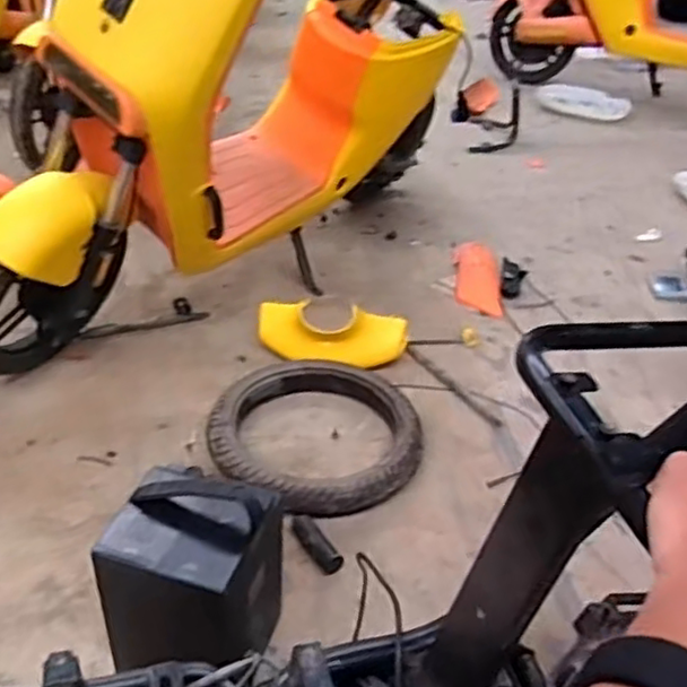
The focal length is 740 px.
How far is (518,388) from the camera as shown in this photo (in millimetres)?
1459

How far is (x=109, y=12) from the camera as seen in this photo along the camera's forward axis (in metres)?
1.04

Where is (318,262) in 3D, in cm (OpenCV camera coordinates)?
(-6.6, -20.4, 188.5)

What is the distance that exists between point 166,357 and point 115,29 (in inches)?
25.38

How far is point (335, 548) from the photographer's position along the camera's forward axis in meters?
1.08

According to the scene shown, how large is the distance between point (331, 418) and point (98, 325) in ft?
1.79

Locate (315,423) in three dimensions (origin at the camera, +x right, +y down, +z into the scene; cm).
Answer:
(-5.1, 14.5, 133.4)

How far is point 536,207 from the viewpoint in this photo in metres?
2.20

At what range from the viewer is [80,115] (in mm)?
1147

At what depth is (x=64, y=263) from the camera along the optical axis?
120.4cm

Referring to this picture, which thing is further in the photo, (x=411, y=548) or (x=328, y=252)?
(x=328, y=252)

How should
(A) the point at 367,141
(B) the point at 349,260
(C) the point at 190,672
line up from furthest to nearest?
(B) the point at 349,260, (A) the point at 367,141, (C) the point at 190,672

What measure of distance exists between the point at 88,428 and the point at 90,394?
0.299 feet

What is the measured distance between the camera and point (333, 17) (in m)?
1.50

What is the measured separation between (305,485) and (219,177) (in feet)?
2.53

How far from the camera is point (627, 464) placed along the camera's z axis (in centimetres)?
37.6

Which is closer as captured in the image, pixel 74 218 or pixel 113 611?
pixel 113 611

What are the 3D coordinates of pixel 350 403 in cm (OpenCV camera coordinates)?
(1.3, 11.4, 138.9)

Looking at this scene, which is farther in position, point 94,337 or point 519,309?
point 519,309

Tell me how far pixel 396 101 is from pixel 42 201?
824 mm

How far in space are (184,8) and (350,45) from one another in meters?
0.58

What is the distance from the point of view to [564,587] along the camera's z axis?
1033mm

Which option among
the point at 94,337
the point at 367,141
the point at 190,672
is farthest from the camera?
the point at 367,141
